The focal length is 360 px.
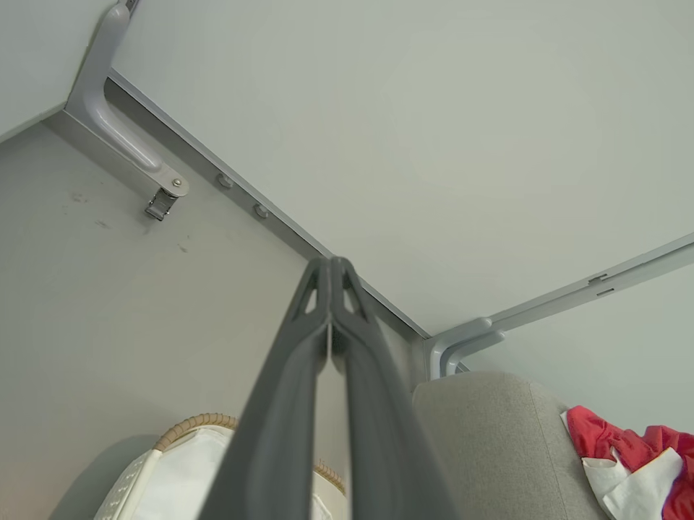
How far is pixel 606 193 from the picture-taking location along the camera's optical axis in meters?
0.65

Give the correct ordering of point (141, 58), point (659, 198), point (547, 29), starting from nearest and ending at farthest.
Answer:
point (547, 29) → point (141, 58) → point (659, 198)

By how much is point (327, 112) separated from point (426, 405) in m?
0.57

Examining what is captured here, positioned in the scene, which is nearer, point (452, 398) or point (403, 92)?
point (403, 92)

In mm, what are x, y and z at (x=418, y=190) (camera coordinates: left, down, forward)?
(-135, -134, 677)

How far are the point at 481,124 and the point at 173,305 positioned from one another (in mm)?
582

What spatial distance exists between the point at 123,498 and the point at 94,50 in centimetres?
50.8

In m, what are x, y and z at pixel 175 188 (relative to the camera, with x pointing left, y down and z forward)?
(0.286, -0.121, 0.561)

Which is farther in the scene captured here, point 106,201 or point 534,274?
point 534,274

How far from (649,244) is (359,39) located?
687 millimetres

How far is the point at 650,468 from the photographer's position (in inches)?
19.54

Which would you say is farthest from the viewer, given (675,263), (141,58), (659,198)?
(675,263)

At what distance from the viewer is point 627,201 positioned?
2.166ft

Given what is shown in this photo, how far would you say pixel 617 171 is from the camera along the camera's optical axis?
620 millimetres

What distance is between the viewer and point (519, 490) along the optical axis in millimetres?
510

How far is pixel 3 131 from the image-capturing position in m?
0.37

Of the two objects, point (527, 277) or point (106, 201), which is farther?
point (527, 277)

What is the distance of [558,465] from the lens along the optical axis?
529mm

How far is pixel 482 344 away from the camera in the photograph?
0.96 m

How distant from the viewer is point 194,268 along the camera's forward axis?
1.996 feet

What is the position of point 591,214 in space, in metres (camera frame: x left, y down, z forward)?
(-0.461, -0.086, 0.685)

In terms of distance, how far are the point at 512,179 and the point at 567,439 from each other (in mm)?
437

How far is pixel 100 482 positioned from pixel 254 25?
643 mm
